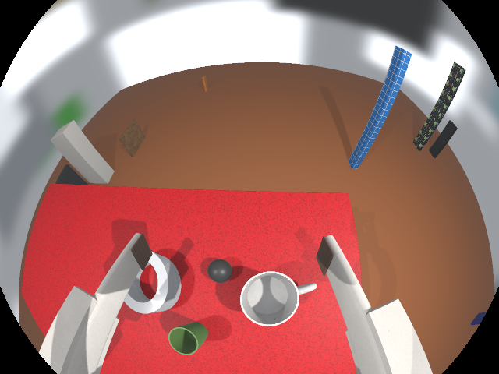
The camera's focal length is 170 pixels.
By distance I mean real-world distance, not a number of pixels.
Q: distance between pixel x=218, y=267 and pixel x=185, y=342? 14.6 centimeters
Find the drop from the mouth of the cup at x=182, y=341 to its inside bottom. 5.6 centimeters
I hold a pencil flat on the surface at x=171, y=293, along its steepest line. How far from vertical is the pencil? 0 deg
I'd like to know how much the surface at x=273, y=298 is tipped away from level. 0 deg
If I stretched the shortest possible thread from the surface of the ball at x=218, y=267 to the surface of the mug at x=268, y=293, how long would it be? 3.0 centimeters
